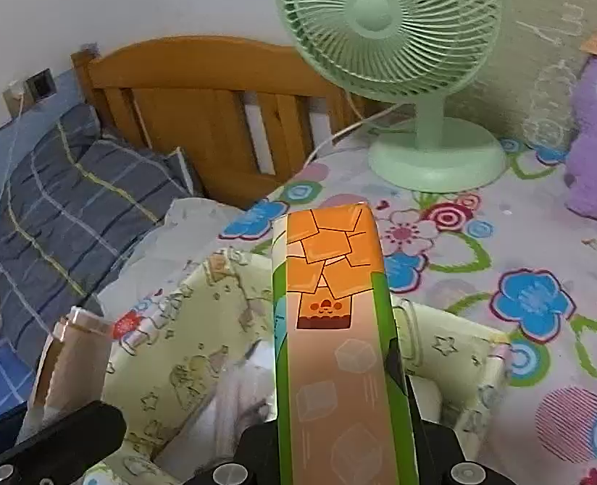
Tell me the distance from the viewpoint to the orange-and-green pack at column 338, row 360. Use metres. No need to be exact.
I'd say 0.08m.
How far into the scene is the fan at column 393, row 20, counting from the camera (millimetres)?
It's about 342mm away.
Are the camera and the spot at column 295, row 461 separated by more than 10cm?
no
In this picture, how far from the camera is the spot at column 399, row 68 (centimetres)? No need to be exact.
Maybe 38cm.
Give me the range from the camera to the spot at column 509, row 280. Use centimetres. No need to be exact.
The camera is 36cm from the spot at column 509, row 280.
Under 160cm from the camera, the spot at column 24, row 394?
yes
